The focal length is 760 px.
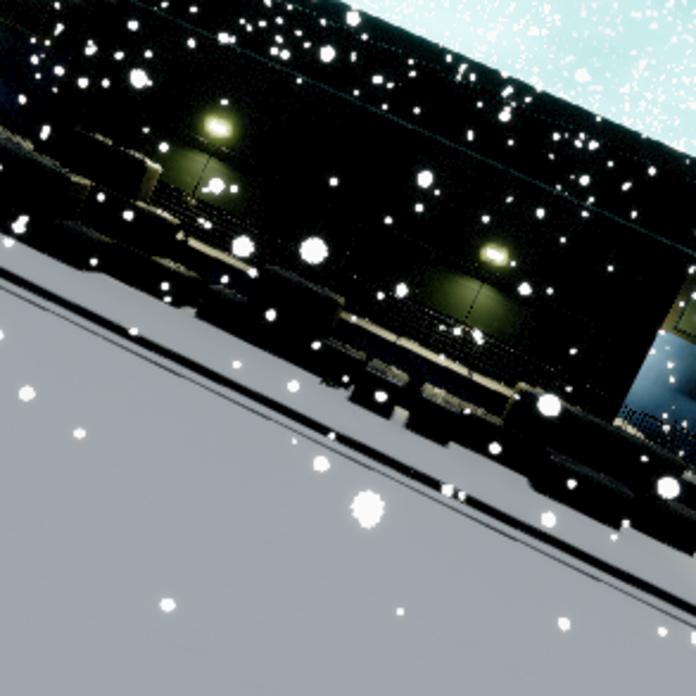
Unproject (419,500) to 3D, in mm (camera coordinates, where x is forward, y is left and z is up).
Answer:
(12755, -1223, -2507)

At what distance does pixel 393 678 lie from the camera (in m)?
7.04

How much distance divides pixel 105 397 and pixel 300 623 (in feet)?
16.4

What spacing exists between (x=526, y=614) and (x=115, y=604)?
5.75 m

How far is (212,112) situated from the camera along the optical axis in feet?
65.9

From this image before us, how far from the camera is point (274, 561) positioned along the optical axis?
826 centimetres

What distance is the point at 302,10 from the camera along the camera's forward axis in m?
27.1

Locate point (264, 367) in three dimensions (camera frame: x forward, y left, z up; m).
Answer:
(16.05, 1.70, -0.36)

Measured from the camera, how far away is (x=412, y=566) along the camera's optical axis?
982 centimetres

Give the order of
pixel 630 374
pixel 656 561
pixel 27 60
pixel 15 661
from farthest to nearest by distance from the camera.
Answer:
pixel 27 60, pixel 630 374, pixel 656 561, pixel 15 661

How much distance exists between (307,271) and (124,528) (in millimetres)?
11648

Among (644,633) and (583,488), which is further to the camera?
(583,488)

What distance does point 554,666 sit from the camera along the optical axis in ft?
28.9

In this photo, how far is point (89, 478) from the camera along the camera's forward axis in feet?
27.0

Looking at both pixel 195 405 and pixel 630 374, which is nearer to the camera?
pixel 195 405

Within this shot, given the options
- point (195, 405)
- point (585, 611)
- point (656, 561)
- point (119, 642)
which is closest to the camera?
point (119, 642)

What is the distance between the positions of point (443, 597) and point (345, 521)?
1700 mm

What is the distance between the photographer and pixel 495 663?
324 inches

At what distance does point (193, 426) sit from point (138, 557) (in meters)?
4.27

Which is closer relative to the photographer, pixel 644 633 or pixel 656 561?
pixel 644 633

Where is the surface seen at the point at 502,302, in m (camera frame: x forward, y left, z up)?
(19.56, -4.06, 1.21)

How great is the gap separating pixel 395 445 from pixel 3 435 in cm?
776

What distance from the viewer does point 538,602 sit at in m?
10.6
